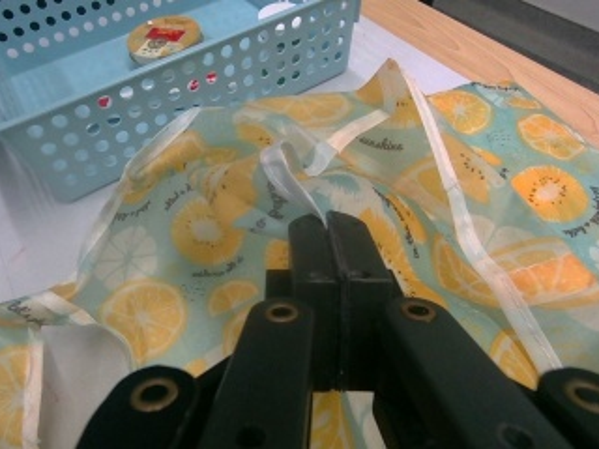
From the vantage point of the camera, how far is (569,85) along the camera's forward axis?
39.3 centimetres

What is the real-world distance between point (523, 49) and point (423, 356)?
5.990 ft

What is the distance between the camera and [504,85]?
1.229 ft

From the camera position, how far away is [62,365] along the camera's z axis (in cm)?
22.8

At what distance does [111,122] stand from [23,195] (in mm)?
104

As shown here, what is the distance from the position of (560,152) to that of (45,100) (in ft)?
1.434

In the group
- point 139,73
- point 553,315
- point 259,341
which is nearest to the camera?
point 259,341

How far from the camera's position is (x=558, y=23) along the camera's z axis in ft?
4.952

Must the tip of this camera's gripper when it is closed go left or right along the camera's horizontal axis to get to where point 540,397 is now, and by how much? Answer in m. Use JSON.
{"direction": "right", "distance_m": 0.029}

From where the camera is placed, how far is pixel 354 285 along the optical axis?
0.260 ft

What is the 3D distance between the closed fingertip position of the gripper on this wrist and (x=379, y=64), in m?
0.330

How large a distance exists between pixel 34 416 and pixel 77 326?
2.27 inches

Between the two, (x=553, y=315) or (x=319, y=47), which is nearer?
(x=553, y=315)

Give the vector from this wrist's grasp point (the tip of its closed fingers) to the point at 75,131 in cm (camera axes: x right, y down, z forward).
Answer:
(-14.9, -6.6, 14.3)

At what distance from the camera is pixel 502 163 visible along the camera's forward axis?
0.978ft

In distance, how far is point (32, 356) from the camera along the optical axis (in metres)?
0.203

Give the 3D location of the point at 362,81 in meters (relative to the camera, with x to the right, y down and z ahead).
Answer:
(0.058, -0.132, 0.376)

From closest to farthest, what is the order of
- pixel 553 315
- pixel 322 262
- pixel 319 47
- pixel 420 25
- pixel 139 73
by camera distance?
1. pixel 322 262
2. pixel 553 315
3. pixel 139 73
4. pixel 319 47
5. pixel 420 25

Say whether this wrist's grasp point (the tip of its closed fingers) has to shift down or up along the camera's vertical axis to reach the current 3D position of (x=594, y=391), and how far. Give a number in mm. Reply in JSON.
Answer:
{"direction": "down", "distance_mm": 17}

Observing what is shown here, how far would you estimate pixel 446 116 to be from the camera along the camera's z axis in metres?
0.325

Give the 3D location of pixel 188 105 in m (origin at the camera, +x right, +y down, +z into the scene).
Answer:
(-0.081, -0.087, 0.294)

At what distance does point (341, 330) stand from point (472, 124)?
0.948 ft

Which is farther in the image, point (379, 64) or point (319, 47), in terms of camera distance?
point (379, 64)

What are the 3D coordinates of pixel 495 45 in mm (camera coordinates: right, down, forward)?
(209, -191, 438)

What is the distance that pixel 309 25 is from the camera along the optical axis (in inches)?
12.29

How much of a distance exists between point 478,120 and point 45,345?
0.340 metres

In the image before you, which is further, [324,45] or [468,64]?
[468,64]
